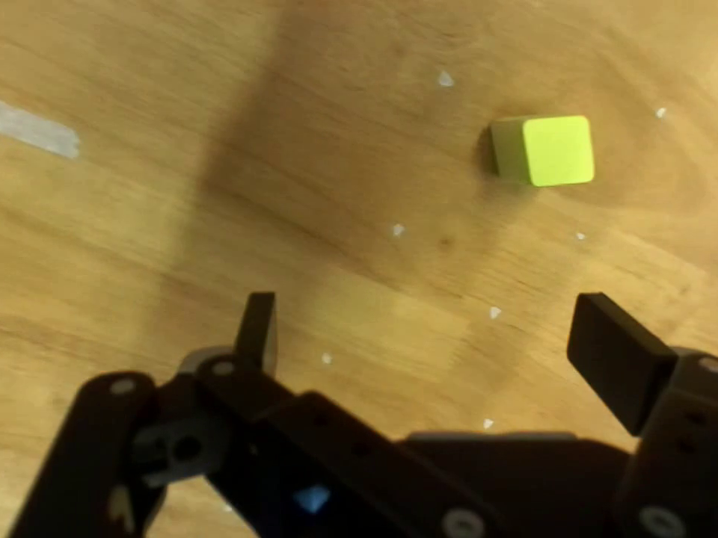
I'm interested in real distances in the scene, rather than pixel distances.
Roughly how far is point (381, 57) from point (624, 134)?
124mm

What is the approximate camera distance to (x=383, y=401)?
29.5 centimetres

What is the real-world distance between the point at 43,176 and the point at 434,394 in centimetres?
22.0

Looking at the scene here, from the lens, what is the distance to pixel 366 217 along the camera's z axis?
26.5 centimetres

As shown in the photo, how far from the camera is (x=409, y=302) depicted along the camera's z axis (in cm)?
28.1

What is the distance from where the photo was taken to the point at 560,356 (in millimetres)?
304

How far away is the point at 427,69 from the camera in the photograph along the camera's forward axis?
0.250 metres

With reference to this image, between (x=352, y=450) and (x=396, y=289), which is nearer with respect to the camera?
(x=352, y=450)

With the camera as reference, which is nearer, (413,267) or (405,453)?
(405,453)

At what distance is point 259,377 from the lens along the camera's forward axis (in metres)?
0.111

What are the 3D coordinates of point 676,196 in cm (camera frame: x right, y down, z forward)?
(16.0, -3.7, 28.6)

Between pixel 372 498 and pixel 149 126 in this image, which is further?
pixel 149 126

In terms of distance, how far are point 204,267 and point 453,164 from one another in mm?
129

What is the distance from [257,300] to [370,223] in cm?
12.8

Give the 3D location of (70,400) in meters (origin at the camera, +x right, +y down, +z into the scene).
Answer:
(-0.144, 0.066, 0.267)

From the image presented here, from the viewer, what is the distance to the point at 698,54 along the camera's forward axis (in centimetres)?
26.6

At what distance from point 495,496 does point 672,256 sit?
25.9 centimetres

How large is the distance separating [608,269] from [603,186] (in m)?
0.044

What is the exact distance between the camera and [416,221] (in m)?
0.269

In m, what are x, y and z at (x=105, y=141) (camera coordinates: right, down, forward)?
(-0.112, -0.056, 0.237)

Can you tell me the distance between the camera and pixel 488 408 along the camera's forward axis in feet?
1.005
